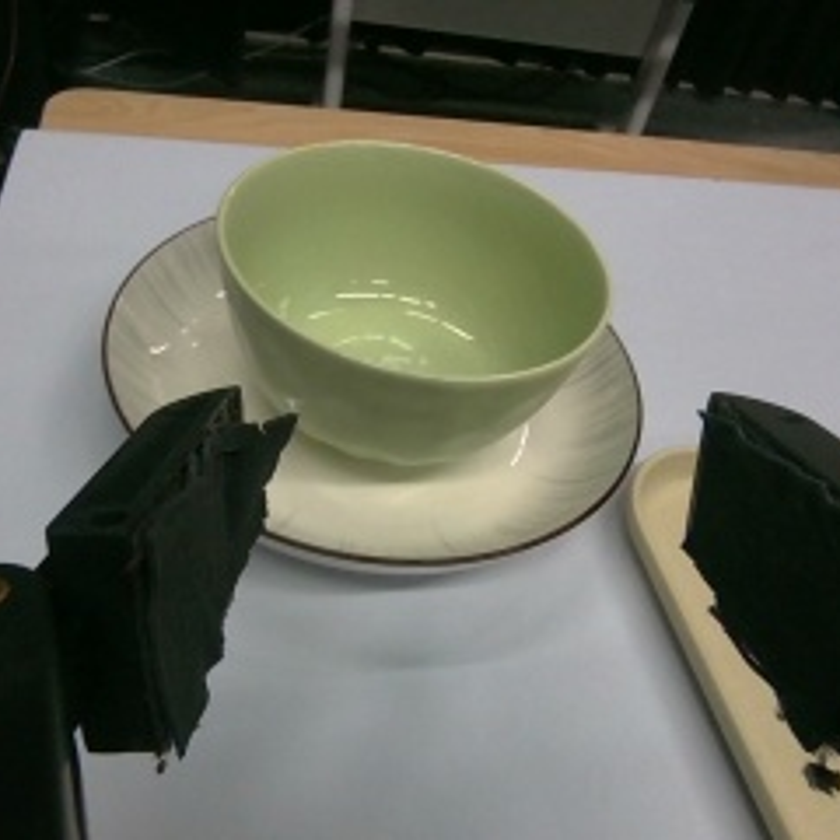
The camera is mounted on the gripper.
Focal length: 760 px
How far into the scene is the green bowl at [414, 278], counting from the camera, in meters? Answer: 0.290 m.
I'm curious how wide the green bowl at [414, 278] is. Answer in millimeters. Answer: 113 mm.
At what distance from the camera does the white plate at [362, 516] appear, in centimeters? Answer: 23.8 cm.
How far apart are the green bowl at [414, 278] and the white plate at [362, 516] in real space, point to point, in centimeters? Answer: 10.0 cm.
